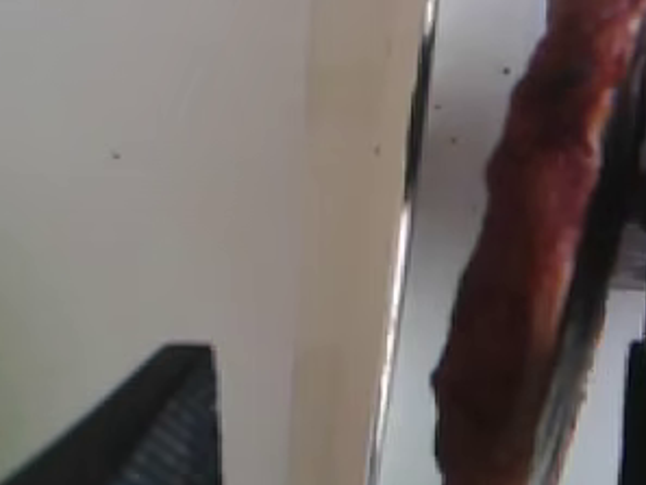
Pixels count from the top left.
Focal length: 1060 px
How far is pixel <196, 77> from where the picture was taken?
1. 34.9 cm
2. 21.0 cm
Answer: 2. 21.0 cm
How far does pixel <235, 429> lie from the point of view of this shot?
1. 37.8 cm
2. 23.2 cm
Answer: 2. 23.2 cm
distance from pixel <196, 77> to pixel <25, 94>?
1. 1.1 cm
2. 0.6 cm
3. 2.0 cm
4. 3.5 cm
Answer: 4. 3.5 cm
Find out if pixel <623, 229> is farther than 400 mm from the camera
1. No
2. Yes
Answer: 1. No
